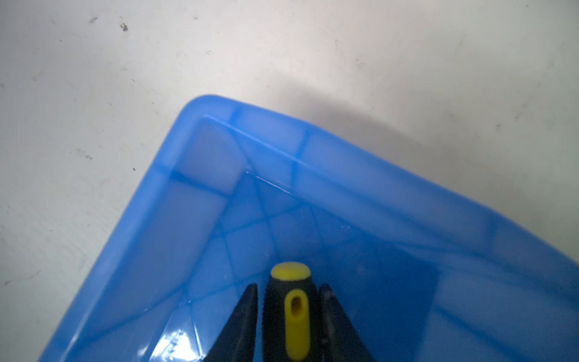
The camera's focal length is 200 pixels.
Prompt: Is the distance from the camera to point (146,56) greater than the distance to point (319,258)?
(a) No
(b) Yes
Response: b

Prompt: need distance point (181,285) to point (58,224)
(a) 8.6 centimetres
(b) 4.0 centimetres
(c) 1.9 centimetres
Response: a

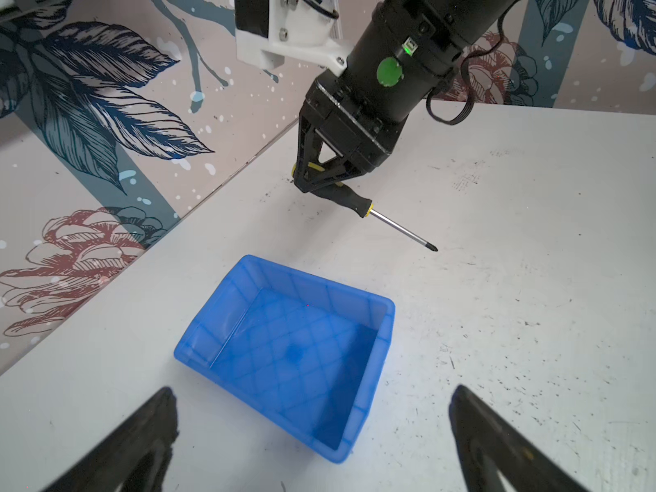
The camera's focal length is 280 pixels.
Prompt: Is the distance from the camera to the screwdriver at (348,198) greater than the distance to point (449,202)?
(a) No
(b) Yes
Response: a

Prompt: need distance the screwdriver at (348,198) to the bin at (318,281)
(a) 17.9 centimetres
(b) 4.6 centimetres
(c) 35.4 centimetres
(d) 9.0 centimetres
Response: d

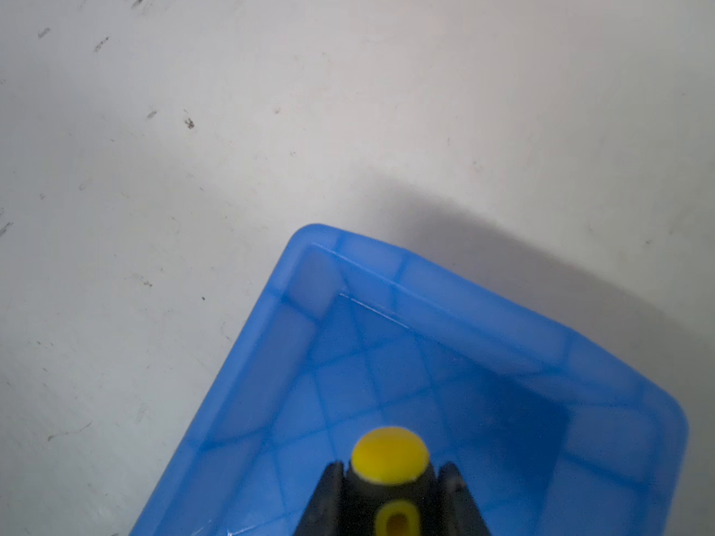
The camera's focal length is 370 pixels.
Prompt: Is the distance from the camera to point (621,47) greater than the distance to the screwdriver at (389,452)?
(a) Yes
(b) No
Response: a

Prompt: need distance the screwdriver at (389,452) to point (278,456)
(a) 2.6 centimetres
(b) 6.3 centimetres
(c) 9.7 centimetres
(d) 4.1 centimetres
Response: c

